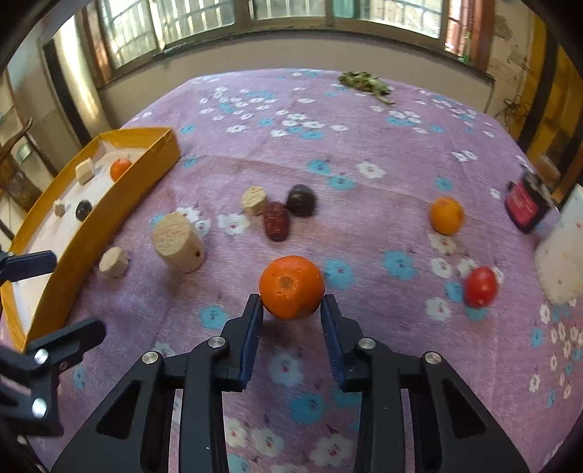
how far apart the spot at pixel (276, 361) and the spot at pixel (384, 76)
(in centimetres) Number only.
123.7
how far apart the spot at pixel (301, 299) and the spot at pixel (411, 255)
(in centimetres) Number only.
9.7
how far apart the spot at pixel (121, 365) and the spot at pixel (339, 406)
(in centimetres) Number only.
15.2
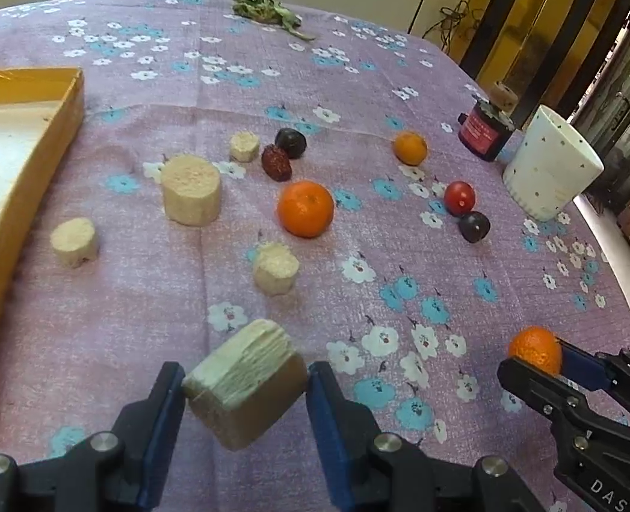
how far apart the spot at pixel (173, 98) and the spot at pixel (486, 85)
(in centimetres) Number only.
137.5
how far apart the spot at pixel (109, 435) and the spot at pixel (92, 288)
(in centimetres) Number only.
12.8
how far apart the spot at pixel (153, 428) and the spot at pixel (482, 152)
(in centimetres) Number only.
44.1
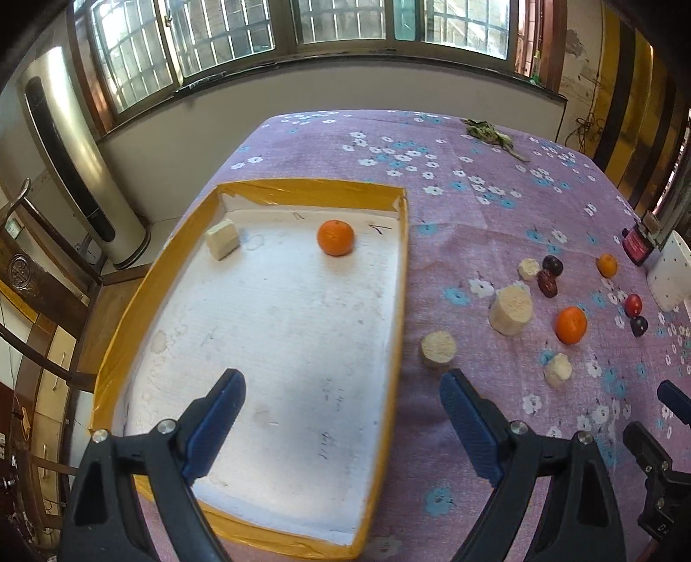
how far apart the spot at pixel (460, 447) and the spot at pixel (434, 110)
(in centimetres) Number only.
129.5
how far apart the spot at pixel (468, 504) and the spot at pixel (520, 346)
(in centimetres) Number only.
13.8
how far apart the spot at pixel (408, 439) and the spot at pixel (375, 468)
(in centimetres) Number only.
5.0
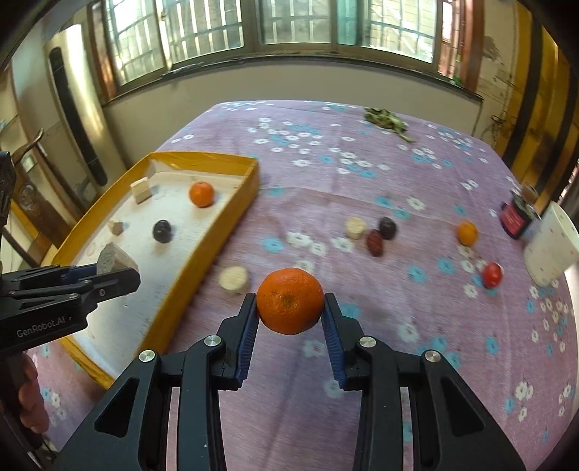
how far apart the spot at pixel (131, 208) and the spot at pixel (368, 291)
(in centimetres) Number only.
35.7
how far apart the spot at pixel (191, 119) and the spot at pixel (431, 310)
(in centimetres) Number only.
161.7
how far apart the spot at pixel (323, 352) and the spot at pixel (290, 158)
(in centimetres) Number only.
29.6
